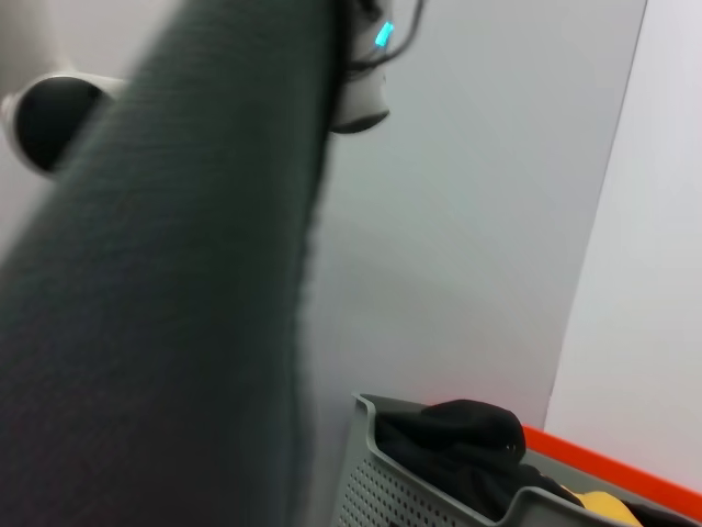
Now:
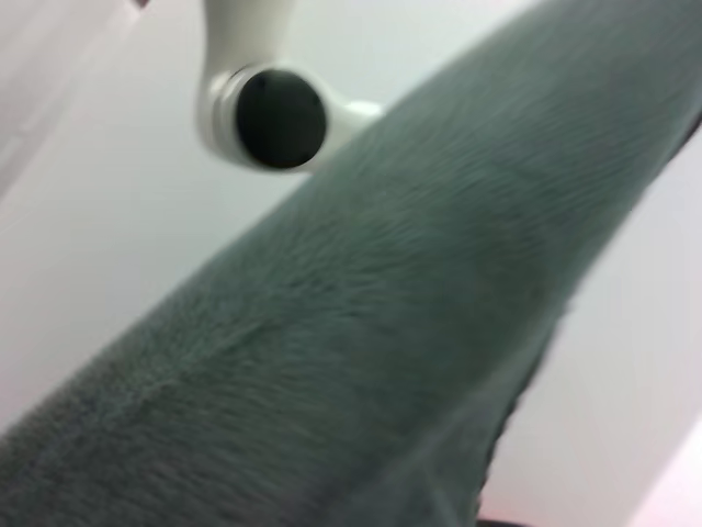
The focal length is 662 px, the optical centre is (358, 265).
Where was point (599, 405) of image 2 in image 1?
[488, 280]
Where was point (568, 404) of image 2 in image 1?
[461, 289]
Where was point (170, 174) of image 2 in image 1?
[6, 212]
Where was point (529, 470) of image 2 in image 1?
[446, 358]
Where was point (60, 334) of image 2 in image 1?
out of view
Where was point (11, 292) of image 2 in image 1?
out of view
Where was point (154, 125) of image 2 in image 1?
out of view
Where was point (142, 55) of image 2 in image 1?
out of view
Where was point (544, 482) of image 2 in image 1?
[463, 363]
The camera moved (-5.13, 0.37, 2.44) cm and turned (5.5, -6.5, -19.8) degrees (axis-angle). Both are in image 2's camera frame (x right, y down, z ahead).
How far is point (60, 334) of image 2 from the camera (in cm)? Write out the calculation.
Same point in image 1: out of view, so can't triangulate
Depth by eye ≈ 66.5 cm
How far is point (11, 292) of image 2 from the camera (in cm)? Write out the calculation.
Same point in image 1: out of view, so can't triangulate
Depth by eye ≈ 65.7 cm
